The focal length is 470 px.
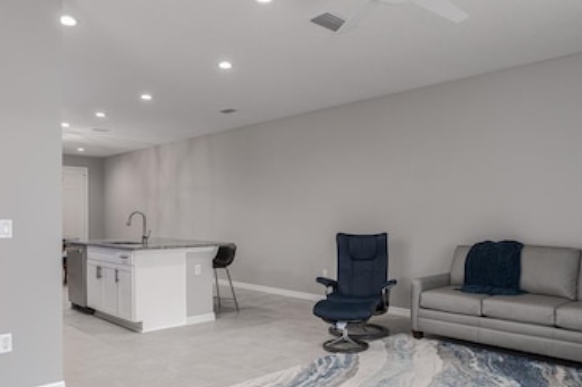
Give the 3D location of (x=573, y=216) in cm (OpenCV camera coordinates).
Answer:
(272, 23, 440)

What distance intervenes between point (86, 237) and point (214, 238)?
480cm

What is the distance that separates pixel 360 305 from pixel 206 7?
2.76 m

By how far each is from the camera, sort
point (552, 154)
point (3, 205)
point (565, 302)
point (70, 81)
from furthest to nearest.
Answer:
point (70, 81), point (552, 154), point (565, 302), point (3, 205)

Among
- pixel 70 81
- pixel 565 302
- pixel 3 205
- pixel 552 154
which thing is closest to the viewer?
pixel 3 205

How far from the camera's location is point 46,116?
323 centimetres

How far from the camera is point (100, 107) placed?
6926 millimetres

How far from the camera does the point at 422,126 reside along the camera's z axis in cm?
562

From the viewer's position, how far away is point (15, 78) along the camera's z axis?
313 cm

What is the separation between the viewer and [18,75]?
3.15m

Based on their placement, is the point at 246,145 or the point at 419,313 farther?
the point at 246,145

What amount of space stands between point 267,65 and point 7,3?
94.8 inches

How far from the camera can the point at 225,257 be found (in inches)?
222

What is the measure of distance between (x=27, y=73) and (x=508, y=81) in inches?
171

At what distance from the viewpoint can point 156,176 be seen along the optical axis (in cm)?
1004

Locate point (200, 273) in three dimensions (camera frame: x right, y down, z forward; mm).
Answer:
(-1030, 939, 5400)

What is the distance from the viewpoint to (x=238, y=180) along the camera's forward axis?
8077 millimetres

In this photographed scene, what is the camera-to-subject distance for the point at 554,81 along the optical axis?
4610mm

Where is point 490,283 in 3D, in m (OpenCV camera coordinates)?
(1.91, 0.86, 4.34)

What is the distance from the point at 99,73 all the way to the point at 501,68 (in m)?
4.33

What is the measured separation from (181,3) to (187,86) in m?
2.18

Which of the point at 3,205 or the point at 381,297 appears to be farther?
the point at 381,297

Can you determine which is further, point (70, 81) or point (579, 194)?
point (70, 81)
